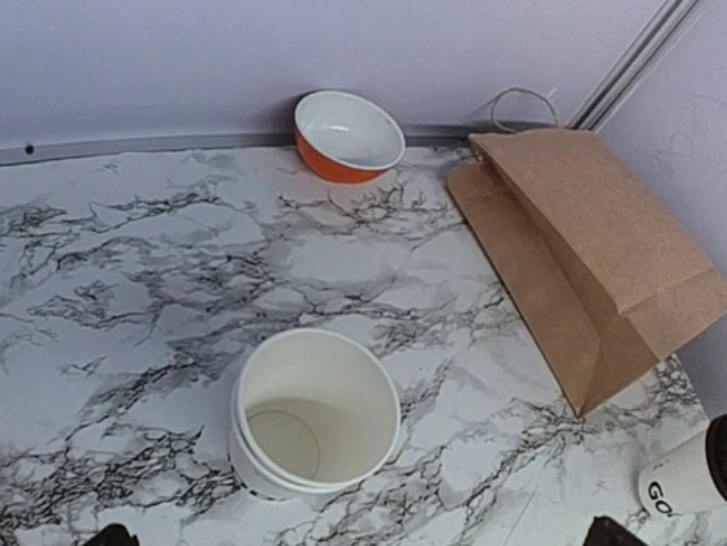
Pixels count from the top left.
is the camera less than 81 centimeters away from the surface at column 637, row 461 yes
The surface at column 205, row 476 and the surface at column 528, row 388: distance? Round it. 31 centimeters
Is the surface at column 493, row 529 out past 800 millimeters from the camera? no
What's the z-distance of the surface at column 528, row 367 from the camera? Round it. The surface at column 528, row 367 sits about 50 centimeters away.
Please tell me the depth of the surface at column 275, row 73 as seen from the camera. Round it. I'd say 50 centimeters.
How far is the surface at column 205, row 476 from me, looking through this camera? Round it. Around 34 centimeters.
